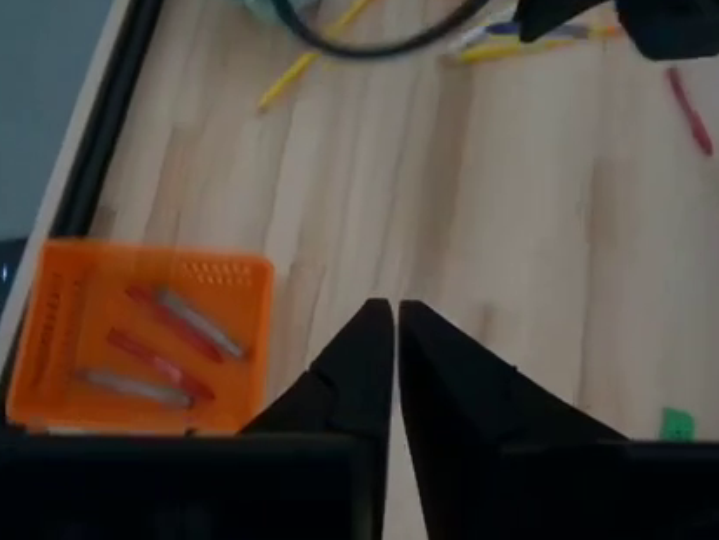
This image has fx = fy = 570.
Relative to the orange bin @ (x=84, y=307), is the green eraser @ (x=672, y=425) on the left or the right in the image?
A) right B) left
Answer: A
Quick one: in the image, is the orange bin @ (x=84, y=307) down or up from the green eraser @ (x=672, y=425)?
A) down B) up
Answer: B
